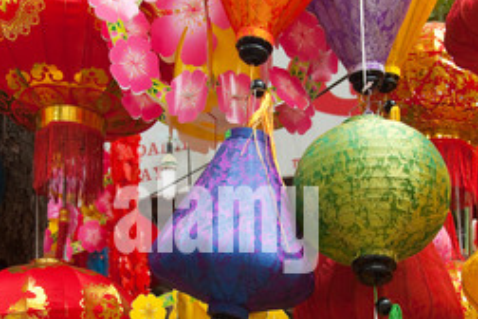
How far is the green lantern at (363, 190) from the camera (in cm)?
154.0
